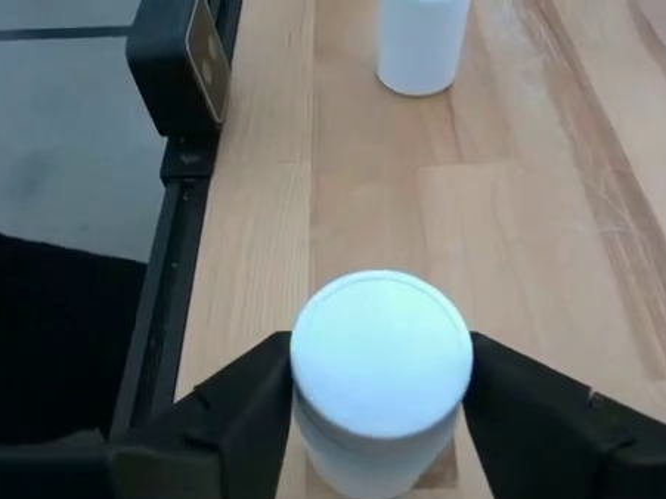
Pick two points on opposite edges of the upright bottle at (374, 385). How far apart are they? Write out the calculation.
True size: about 3.3 cm
Opposite edges: (294, 385), (468, 385)
Size in pixels = 468 - 294 = 174 px
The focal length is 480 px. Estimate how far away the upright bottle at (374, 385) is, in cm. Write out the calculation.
Depth = focal length * true size / size in pixels = 480 * 3.3 / 174 = 9.1 cm
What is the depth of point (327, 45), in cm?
25.8
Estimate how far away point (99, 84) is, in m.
1.568
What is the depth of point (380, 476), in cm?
10.2
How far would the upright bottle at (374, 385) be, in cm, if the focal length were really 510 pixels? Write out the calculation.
Depth = focal length * true size / size in pixels = 510 * 3.3 / 174 = 9.7 cm
